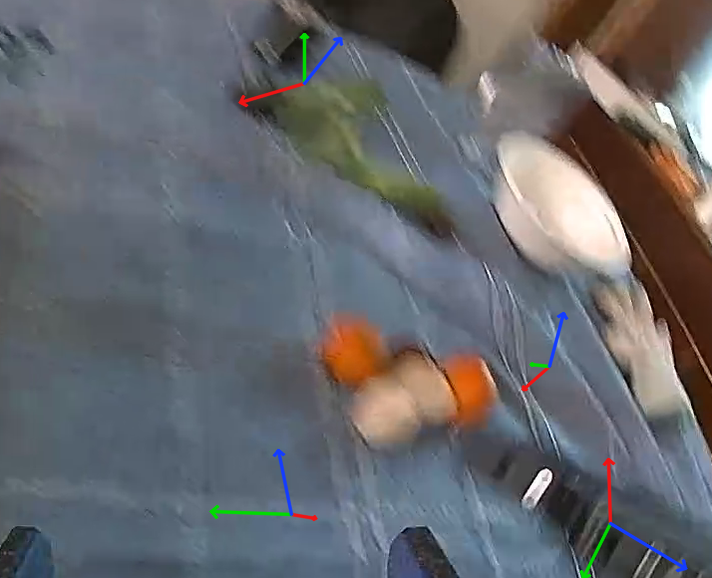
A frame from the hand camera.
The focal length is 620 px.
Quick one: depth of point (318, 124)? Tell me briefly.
469 millimeters from the camera.
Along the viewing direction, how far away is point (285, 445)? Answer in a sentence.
The camera is 253 millimeters from point (285, 445).
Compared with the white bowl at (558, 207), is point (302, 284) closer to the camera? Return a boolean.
true
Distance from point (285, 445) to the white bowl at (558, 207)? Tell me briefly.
Close to 437 millimeters.
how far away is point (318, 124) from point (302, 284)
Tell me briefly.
About 187 millimeters.
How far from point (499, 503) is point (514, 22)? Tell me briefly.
Close to 1668 millimeters.
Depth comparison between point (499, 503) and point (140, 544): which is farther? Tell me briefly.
Looks like point (499, 503).
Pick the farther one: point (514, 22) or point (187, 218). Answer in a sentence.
Point (514, 22) is further away.
